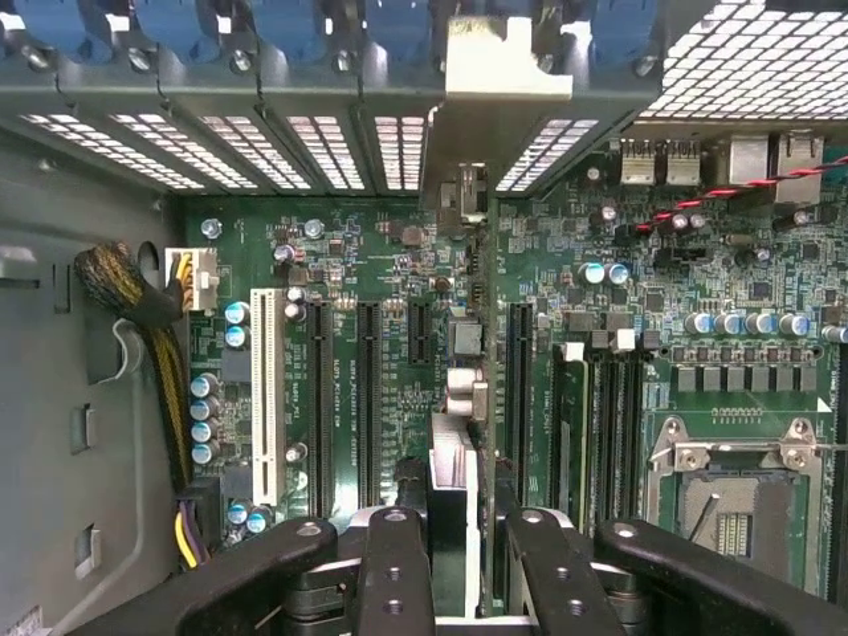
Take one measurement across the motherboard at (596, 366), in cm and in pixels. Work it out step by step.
True size ≈ 27.7 cm
Opposite edges: (189, 331), (839, 388)
Size in the image = √((839 - 189)² + (388 - 331)²) = 652 px
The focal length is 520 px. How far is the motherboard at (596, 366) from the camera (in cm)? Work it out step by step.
Depth = focal length × true size / size in the image = 520 × 27.7 / 652 = 22.1 cm
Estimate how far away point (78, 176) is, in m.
0.154
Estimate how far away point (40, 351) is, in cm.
14.0
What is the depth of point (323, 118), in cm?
12.1
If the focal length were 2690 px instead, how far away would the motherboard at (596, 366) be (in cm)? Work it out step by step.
Depth = focal length × true size / size in the image = 2690 × 27.7 / 652 = 114.3 cm
